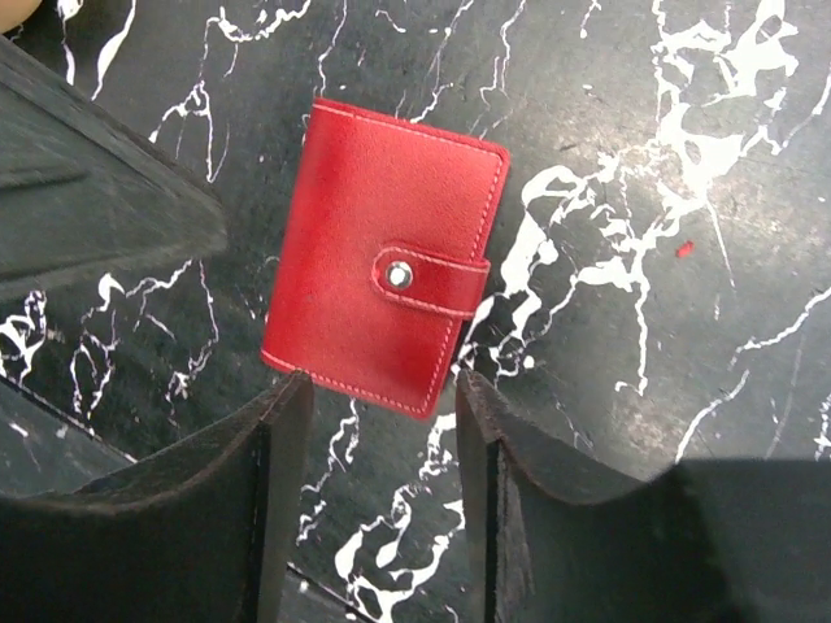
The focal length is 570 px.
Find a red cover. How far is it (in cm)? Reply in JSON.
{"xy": [399, 184], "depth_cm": 19.8}
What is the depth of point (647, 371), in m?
0.211
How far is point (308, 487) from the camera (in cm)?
25.6
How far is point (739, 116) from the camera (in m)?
0.188
